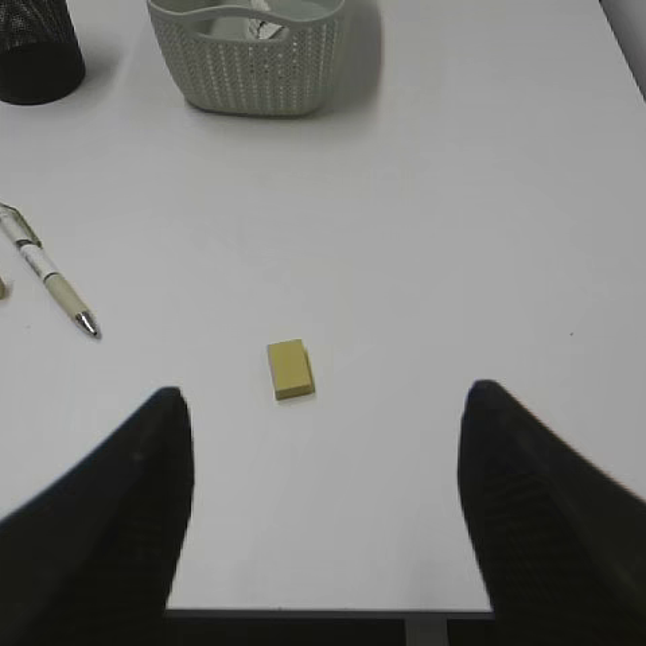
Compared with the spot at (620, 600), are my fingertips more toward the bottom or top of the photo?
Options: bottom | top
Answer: top
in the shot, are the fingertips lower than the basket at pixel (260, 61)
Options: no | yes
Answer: yes
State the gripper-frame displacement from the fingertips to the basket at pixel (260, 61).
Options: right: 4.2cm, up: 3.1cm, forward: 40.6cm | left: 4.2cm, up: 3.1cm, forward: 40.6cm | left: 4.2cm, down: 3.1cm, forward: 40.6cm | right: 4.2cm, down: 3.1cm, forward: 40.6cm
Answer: left: 4.2cm, up: 3.1cm, forward: 40.6cm
